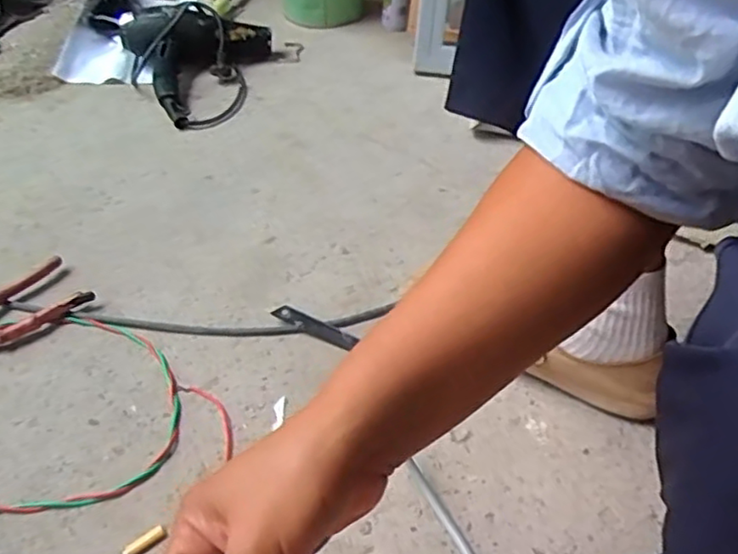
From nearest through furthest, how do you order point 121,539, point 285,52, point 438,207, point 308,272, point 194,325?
point 121,539 → point 194,325 → point 308,272 → point 438,207 → point 285,52

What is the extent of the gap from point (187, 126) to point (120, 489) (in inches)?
21.01

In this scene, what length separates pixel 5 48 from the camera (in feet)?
3.138

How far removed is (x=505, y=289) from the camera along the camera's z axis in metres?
0.299

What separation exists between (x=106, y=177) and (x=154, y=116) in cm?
14.9

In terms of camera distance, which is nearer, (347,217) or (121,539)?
(121,539)

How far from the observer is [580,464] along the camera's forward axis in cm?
52.1

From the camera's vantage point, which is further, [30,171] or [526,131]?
[30,171]

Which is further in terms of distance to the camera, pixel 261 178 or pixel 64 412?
pixel 261 178

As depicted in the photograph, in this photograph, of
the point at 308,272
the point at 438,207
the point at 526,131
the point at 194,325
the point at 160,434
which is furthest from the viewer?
the point at 438,207

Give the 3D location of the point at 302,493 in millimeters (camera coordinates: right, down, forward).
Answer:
(-27, 89, 259)

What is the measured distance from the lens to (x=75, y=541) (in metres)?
0.465

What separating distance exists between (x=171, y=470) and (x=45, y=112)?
0.640 m

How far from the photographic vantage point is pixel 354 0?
1.082 meters

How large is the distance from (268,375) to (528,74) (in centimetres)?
33.4

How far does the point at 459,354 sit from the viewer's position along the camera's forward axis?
0.294 meters

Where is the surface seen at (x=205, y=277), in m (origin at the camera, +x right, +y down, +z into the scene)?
(-0.173, 0.000, 0.660)

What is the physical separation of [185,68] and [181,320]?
474 mm

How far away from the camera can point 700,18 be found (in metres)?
0.227

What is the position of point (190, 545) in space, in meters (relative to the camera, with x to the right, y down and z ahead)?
(-0.080, 0.121, 0.280)

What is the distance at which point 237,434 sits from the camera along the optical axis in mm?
535

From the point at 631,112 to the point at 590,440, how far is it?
0.342 metres

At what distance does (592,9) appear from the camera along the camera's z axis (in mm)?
304
